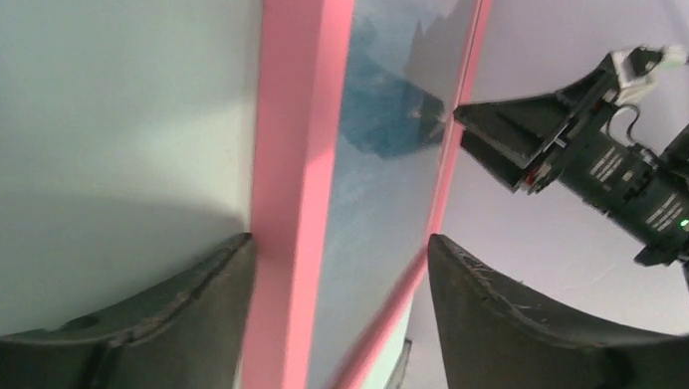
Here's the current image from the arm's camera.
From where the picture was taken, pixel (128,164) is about 0.088 m away.
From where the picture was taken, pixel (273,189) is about 0.136 m away.
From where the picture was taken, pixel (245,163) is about 0.129 m away.
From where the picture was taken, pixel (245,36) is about 0.112 m away.
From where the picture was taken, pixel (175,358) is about 0.081 m away.
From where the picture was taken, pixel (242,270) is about 0.129 m away.
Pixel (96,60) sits 0.079 m from the camera.
